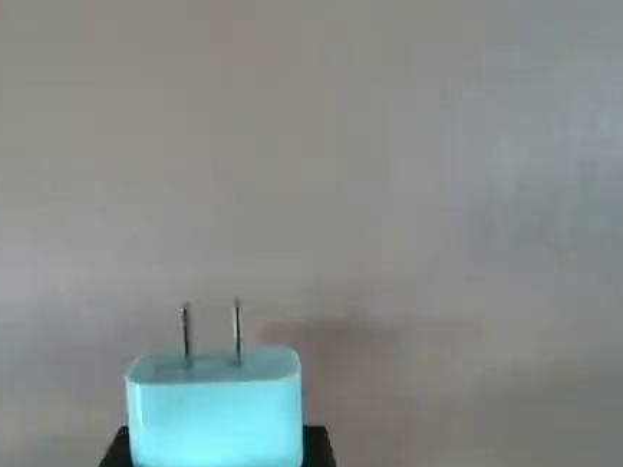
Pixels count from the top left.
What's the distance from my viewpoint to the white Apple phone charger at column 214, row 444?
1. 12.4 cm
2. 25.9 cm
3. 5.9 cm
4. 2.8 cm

1.

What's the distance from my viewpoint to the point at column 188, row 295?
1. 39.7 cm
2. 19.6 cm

2.

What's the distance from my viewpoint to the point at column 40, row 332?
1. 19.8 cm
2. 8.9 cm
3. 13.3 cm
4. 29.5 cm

1.

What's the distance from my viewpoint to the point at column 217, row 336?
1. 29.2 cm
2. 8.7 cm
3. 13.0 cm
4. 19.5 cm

4.

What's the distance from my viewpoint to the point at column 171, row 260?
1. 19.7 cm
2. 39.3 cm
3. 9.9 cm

1.

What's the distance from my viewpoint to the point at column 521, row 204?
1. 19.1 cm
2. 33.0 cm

1.

